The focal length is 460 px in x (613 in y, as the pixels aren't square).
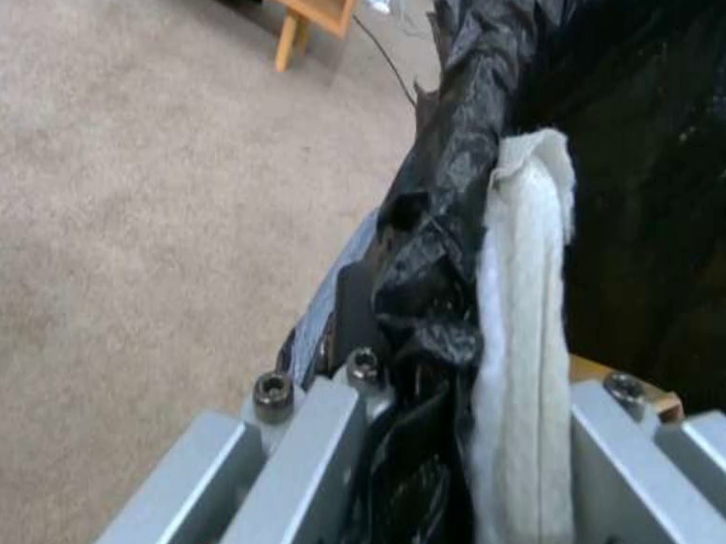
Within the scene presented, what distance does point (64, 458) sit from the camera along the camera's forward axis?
0.520m

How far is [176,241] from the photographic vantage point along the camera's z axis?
2.526ft

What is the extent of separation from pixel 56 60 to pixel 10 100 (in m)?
0.143

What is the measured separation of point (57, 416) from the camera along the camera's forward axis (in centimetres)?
54.3

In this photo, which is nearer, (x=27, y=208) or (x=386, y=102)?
(x=27, y=208)

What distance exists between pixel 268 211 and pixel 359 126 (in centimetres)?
45.7

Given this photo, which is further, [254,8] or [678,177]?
[254,8]

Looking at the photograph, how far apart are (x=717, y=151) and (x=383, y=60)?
1.552 metres

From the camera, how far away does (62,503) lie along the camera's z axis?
0.495m

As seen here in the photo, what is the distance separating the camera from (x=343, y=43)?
1575 mm

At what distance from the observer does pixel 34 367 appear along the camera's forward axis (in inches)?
22.25

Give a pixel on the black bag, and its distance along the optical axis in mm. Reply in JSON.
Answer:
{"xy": [675, 109], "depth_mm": 168}

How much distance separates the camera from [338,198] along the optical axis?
1026 millimetres

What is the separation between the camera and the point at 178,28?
3.883ft

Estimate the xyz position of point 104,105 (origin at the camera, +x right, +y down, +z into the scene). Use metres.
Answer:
(-0.501, -0.243, 0.896)

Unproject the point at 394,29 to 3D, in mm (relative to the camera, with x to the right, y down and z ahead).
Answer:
(132, -755, 1894)

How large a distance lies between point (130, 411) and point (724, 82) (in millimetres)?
617
